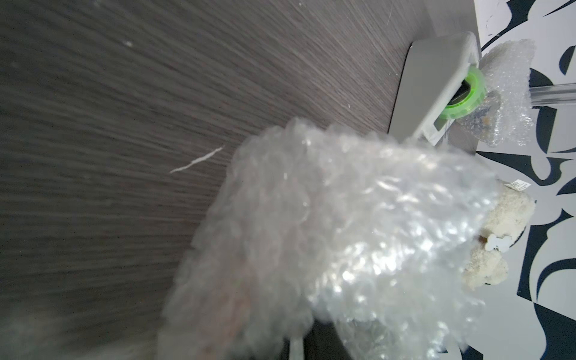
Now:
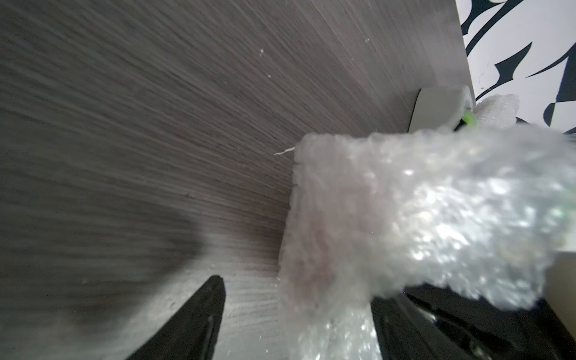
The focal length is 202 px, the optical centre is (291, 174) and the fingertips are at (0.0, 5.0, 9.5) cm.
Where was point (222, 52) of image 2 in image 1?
out of view
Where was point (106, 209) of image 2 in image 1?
out of view
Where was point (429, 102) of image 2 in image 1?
[423, 60]
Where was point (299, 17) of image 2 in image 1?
out of view
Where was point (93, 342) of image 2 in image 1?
out of view
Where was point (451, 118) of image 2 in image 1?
[450, 80]
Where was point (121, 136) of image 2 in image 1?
out of view
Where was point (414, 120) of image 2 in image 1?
[403, 87]
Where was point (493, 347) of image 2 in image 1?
out of view
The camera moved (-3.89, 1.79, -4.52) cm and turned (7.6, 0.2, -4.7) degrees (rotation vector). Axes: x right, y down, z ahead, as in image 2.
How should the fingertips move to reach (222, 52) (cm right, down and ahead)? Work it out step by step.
Match in image 1: out of view, so can't triangulate
Estimated depth ≈ 9.8 cm
Right of the camera ≈ -3.4 cm
Down from the camera ≈ -5.6 cm
Offset = (right, down, depth) − fingertips = (-3.4, -5.6, 9.8) − (0.0, 5.0, 9.5) = (-3.4, -10.6, 0.3) cm
Would closing now pinch that exact spot? no
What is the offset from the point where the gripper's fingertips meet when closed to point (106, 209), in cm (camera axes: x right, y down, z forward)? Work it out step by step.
Match in image 1: out of view, so can't triangulate
Estimated depth ≈ 7.8 cm
Right of the camera = (x − centre x) × depth / focal length = (106 − 291) × 7.8 / 202 = -7.1 cm
Down from the camera = (y − centre y) × depth / focal length = (209 − 174) × 7.8 / 202 = 1.4 cm
Offset = (right, down, depth) − fingertips = (-7.1, 1.4, 7.8) − (0.0, 5.0, 9.5) = (-7.1, -3.6, -1.7) cm
Would closing now pinch that exact spot? no
